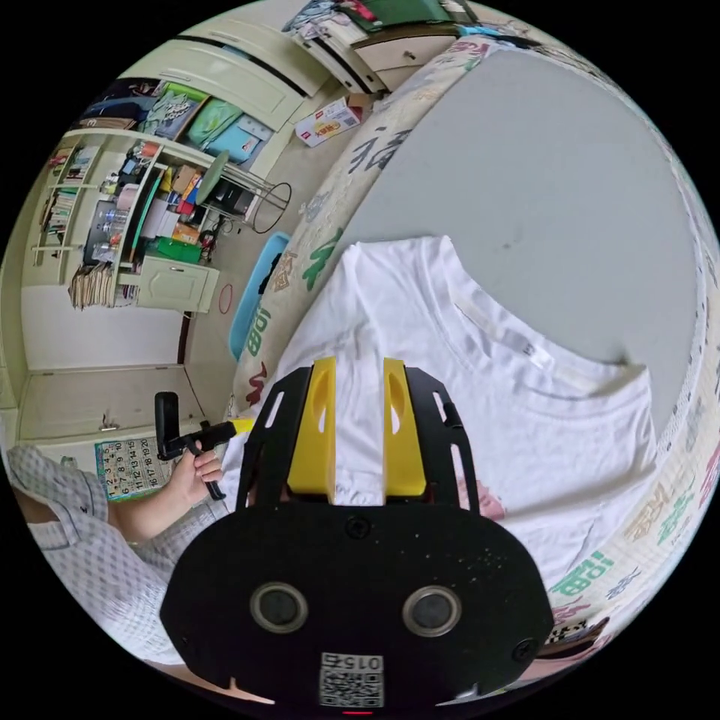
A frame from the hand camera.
does point [499, 327] exceed 0.4 metres in distance from the camera
(yes/no)
Answer:
No
I'd like the distance from the camera to point [460, 250]. I need it in meters. A rough figure will do. Leave out the unit.
Answer:
0.23
What's the depth to point [538, 349]? I need it in meters. A rough figure will do. Leave out the unit.
Answer:
0.19
Compute the depth of point [460, 389] in camera coordinates. I need it in meters. A rough figure will do. Leave out the unit.
Answer:
0.25
How far apart, point to point, are point [538, 349] and point [433, 370]? I need it in meters. A rough figure will do. Leave out the unit.
Answer:
0.13
Of point [313, 221] and point [274, 229], which lies nearer to the camera?
Answer:
point [313, 221]
How far is point [433, 370] from me, looking through this camera? I need it in meters. A rough figure will do. Leave out the unit.
Answer:
0.26
